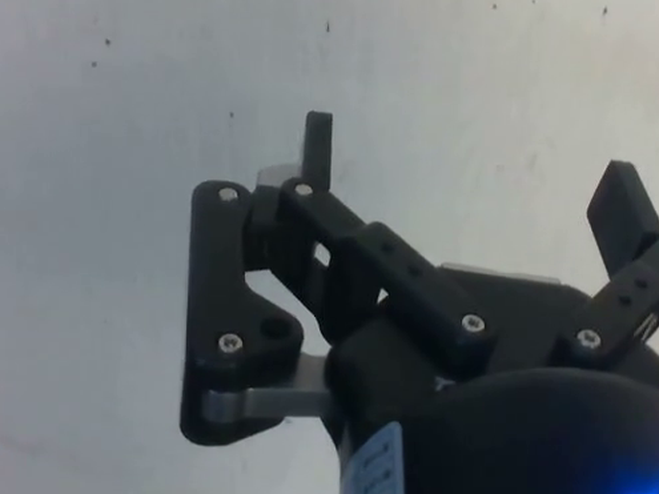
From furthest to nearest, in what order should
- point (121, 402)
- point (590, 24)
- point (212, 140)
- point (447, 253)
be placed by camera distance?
point (121, 402), point (447, 253), point (212, 140), point (590, 24)

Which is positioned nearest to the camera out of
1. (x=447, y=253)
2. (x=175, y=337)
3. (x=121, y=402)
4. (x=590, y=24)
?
(x=590, y=24)

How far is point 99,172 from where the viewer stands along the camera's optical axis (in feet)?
1.477

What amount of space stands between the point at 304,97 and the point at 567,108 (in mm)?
134

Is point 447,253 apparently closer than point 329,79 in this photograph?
No

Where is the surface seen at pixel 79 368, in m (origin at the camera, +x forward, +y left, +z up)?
(0.564, 0.172, -0.083)

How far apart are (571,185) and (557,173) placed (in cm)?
1.2

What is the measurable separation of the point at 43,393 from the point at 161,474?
0.400ft

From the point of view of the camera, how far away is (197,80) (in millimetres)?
409

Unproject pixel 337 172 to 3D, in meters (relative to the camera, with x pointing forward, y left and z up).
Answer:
(0.443, -0.004, 0.041)

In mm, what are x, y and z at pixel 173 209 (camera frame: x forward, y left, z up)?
(465, 88, 21)

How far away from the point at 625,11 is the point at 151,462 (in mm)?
471

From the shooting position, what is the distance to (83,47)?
40.0cm

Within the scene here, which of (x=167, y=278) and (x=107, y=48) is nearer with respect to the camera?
(x=107, y=48)

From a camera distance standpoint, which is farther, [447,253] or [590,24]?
[447,253]

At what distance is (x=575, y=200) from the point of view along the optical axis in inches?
17.60

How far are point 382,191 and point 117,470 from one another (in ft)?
1.139

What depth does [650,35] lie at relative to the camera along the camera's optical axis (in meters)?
0.381

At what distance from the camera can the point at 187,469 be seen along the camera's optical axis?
2.100 ft

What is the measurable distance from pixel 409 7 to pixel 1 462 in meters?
0.485

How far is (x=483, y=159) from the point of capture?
432 millimetres

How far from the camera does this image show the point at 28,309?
0.526 metres

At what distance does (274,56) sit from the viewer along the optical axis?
398 millimetres
